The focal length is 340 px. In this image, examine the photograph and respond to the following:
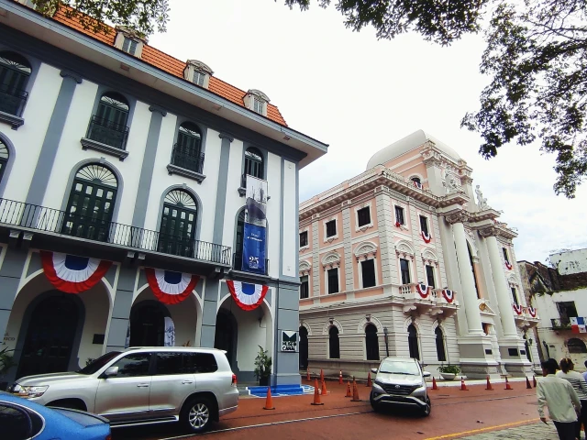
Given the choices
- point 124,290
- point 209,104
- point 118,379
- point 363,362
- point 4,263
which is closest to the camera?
point 118,379

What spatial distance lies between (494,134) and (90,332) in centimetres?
1436

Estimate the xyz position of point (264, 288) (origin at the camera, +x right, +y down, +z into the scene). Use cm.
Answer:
(-129, 299, 1477)

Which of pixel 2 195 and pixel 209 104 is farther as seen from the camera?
pixel 209 104

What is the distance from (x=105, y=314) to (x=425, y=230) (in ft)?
73.1

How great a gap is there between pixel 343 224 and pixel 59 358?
1972cm

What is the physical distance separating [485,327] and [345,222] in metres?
13.0

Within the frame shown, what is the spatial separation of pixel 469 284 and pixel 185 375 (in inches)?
915

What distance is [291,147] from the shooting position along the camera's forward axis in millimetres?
18261

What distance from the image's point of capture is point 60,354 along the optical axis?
11217 mm

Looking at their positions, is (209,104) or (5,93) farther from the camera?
(209,104)

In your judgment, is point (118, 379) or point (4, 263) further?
point (4, 263)

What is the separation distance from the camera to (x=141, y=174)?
43.3ft

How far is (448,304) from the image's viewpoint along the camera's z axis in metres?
23.2

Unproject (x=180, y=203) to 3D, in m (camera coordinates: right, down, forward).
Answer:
(-4.79, -0.71, 13.99)

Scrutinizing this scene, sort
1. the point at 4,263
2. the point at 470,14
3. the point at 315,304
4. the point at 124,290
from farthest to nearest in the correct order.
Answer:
the point at 315,304 > the point at 124,290 > the point at 4,263 > the point at 470,14

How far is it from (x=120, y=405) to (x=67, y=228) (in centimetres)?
717

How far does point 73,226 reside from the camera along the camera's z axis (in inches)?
445

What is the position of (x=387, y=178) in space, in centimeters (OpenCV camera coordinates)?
(647, -289, 2400)

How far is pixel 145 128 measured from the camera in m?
13.9

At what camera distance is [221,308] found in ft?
50.5

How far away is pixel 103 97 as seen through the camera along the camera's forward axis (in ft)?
44.0

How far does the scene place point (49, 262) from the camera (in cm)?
1034
